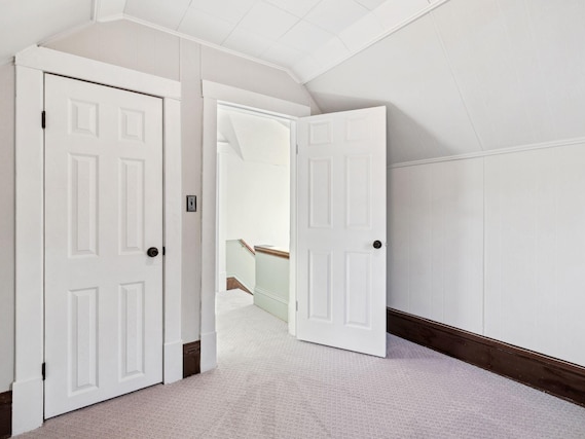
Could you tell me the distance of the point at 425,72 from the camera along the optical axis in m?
2.05

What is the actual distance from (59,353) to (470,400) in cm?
243

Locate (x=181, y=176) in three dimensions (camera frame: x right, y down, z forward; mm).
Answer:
(-766, -299, 2138)

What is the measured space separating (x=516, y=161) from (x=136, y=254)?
8.66 feet

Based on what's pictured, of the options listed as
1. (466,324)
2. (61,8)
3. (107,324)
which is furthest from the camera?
(466,324)

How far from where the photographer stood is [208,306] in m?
2.25

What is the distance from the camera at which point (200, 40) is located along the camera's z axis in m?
2.20

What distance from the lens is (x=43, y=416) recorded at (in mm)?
1715

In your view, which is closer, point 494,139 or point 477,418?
point 477,418

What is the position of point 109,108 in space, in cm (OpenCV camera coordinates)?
(-111, -67, 189)

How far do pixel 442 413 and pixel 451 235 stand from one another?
132 centimetres

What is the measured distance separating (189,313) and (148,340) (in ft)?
0.98

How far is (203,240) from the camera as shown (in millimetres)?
2235

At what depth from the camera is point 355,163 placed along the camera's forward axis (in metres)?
2.50

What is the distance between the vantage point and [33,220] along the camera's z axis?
1.69m

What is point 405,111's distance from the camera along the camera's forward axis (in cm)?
241

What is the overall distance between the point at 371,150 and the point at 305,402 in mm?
1851

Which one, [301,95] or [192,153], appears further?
[301,95]

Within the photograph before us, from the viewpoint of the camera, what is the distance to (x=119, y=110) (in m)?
1.93

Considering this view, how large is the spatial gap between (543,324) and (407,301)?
1.04 meters

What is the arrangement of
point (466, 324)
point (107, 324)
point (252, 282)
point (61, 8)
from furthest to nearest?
point (252, 282) → point (466, 324) → point (107, 324) → point (61, 8)

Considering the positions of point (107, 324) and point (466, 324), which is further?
point (466, 324)

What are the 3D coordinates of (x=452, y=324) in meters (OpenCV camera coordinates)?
(1.32, 0.86, 2.47)
